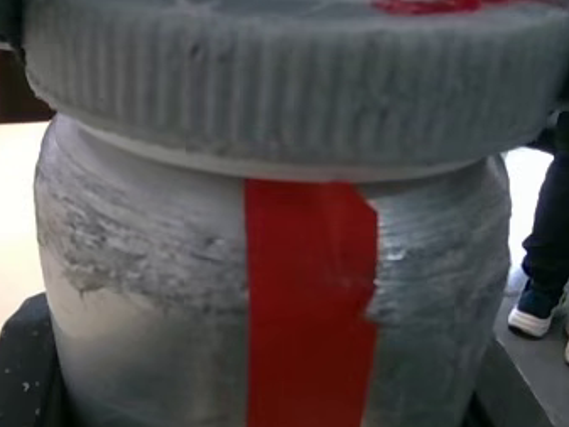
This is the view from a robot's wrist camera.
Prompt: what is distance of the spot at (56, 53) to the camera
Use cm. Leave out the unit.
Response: 5.4

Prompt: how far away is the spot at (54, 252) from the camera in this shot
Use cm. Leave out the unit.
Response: 5.9

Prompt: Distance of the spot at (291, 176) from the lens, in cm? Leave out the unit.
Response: 5.3

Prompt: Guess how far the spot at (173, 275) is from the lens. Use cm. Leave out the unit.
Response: 5.4

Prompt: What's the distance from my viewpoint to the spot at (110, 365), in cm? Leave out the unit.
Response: 5.9

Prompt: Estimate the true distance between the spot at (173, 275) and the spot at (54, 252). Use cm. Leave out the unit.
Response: 1.3

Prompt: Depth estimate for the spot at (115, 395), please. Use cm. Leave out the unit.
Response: 6.0

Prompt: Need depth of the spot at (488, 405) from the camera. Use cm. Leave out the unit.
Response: 6.8

